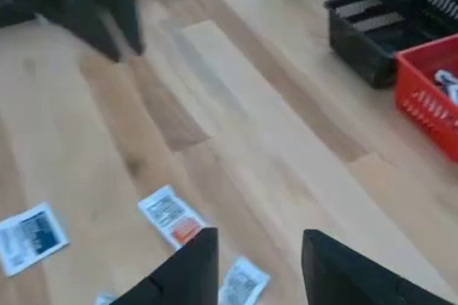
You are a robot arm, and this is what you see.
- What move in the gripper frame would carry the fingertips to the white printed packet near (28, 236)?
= 0.165 metres left, 0.095 metres down and 0.173 metres forward.
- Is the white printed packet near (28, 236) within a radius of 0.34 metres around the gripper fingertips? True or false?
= True.
